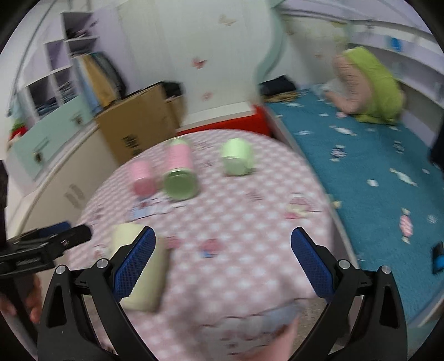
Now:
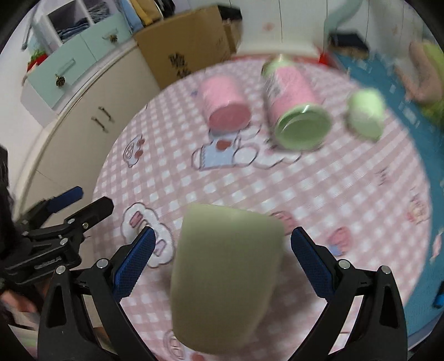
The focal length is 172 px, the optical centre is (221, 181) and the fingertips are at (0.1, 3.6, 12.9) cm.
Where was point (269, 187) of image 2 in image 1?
[165, 223]
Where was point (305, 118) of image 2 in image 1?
[177, 178]
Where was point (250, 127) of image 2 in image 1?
[161, 191]
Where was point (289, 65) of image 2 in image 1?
[178, 143]
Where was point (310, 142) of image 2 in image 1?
[191, 191]
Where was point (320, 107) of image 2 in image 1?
[183, 168]
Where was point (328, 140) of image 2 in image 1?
[208, 186]
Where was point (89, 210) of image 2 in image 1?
[69, 233]
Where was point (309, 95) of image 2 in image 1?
[182, 160]
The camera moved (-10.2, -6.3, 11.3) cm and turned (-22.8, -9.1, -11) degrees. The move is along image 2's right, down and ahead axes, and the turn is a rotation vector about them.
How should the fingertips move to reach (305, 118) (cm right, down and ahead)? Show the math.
In image 1: (177, 178)
Lens distortion: too large to triangulate
Depth ≈ 14.4 cm
Right of the camera ≈ 8.1 cm
Down from the camera ≈ -6.0 cm
Offset = (right, down, depth) - fingertips = (8.1, -6.0, 14.4) - (0.1, 3.6, 12.9) = (8.0, -9.6, 1.5) cm
Is that point where the fingertips would close? no
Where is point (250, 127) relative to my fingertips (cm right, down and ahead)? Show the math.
In image 1: (161, 191)
Lens distortion: too large to triangulate
Depth ≈ 22.3 cm
Right of the camera ≈ 3.9 cm
Down from the camera ≈ -7.3 cm
Offset = (right, down, depth) - fingertips = (3.9, -7.3, 22.3) - (0.1, 3.6, 12.9) = (3.8, -10.9, 9.4) cm
Is that point where the fingertips would close? no
